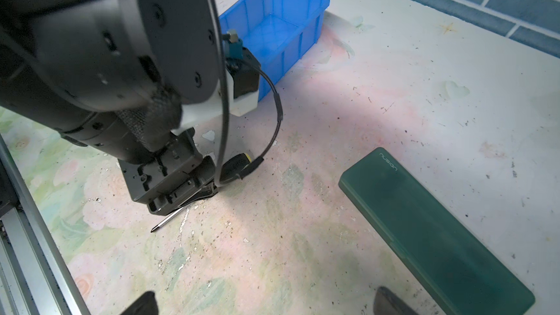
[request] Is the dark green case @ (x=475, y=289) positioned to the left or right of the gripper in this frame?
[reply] Confirmed: right.
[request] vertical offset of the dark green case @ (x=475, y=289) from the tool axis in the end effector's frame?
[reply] It's 0.107 m down.
